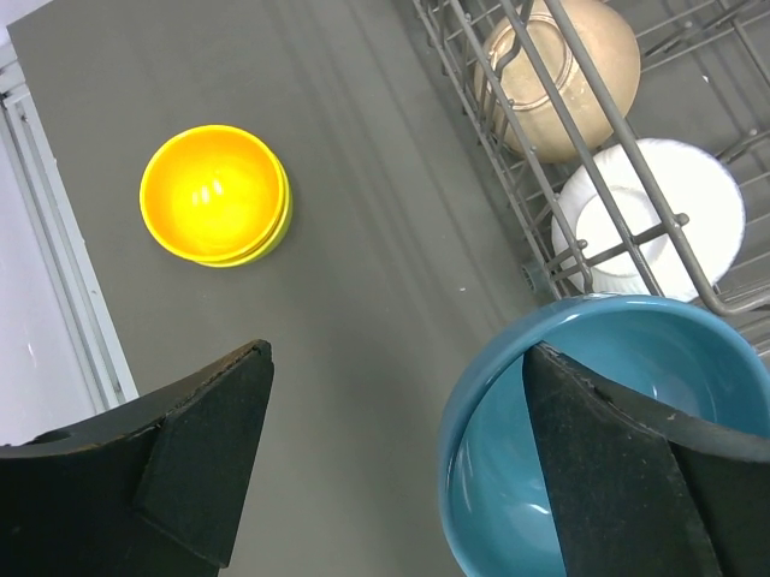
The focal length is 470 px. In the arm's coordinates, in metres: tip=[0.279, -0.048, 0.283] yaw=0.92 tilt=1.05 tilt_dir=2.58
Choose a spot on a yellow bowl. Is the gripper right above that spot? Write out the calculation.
Yellow bowl: pixel (212, 192)
Spot straight below the gripper: (442, 362)
Offset right in the image ~ -0.186 m
Offset up in the image ~ 0.140 m
Image right, in the arm's axes = (cos(yaw), sin(yaw)) = (cos(0.92), sin(0.92)) = (0.606, 0.796)
Image up, in the arm's axes = (-sin(yaw), cos(yaw)) = (-0.796, 0.606)
Move = offset right * image right + offset up * image up = -0.186 * (0.606, 0.796) + 0.140 * (-0.796, 0.606) = (-0.224, -0.063) m
New position = tip + move = (0.279, -0.048) + (-0.224, -0.063) = (0.055, -0.111) m
Length of the move = sqrt((-0.224)**2 + (-0.063)**2) = 0.233 m
Lined up (within 0.02 m)? 0.233 >= 0.02, so no
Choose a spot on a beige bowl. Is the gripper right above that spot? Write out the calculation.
Beige bowl: pixel (608, 39)
Spot straight below the gripper: (442, 362)
Offset right in the image ~ 0.118 m
Offset up in the image ~ 0.204 m
Image right, in the arm's axes = (cos(yaw), sin(yaw)) = (cos(0.92), sin(0.92)) = (0.606, 0.796)
Image up, in the arm's axes = (-sin(yaw), cos(yaw)) = (-0.796, 0.606)
Move = offset right * image right + offset up * image up = 0.118 * (0.606, 0.796) + 0.204 * (-0.796, 0.606) = (-0.091, 0.218) m
New position = tip + move = (0.279, -0.048) + (-0.091, 0.218) = (0.188, 0.170) m
Length of the move = sqrt((-0.091)**2 + 0.218**2) = 0.236 m
Lined up (within 0.02 m)? 0.236 >= 0.02, so no
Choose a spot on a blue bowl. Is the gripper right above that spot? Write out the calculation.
Blue bowl: pixel (667, 349)
Spot straight below the gripper: (442, 362)
Offset right in the image ~ 0.092 m
Offset up in the image ~ 0.001 m
Image right, in the arm's axes = (cos(yaw), sin(yaw)) = (cos(0.92), sin(0.92)) = (0.606, 0.796)
Image up, in the arm's axes = (-sin(yaw), cos(yaw)) = (-0.796, 0.606)
Move = offset right * image right + offset up * image up = 0.092 * (0.606, 0.796) + 0.001 * (-0.796, 0.606) = (0.055, 0.074) m
New position = tip + move = (0.279, -0.048) + (0.055, 0.074) = (0.334, 0.026) m
Length of the move = sqrt(0.055**2 + 0.074**2) = 0.092 m
Lined up (within 0.02 m)? 0.092 >= 0.02, so no
